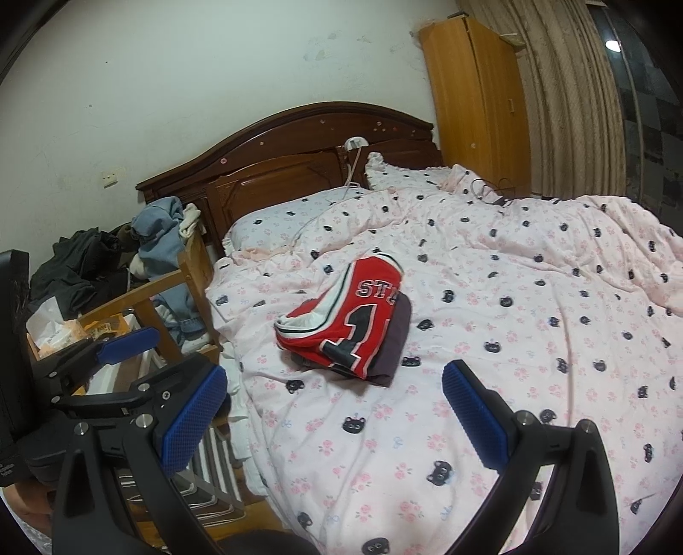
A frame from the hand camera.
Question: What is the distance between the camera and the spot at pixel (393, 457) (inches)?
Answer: 10.5 in

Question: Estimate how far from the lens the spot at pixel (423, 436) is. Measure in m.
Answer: 0.285 m

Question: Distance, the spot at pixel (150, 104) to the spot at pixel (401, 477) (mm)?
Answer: 1576 mm

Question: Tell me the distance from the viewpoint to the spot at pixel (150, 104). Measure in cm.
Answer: 80.2 cm

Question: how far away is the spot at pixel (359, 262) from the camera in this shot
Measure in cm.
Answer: 47.9 cm

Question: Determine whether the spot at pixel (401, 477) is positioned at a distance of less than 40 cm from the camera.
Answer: yes

